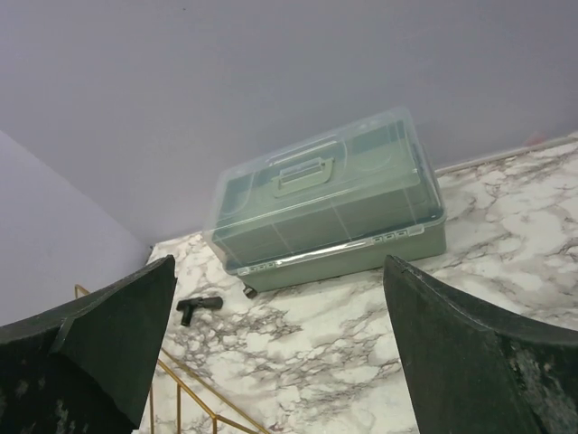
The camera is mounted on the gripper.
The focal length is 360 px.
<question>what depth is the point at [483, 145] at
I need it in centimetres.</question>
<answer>72.5</answer>
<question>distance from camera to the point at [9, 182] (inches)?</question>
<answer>31.9</answer>
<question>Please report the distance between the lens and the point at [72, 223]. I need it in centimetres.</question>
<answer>92.7</answer>
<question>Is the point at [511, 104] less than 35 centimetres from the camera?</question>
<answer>no</answer>
